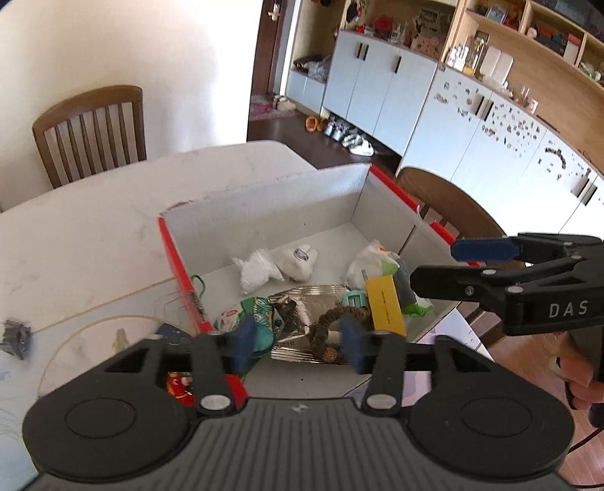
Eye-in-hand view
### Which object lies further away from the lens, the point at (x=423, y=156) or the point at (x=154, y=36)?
Farther: the point at (x=423, y=156)

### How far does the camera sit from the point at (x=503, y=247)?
It's roughly 17.7 centimeters from the lens.

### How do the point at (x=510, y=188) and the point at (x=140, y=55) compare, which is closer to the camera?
The point at (x=140, y=55), it seems.

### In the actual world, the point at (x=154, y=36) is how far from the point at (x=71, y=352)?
Looks like 110.2 centimeters.

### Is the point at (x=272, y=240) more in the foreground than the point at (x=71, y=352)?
No

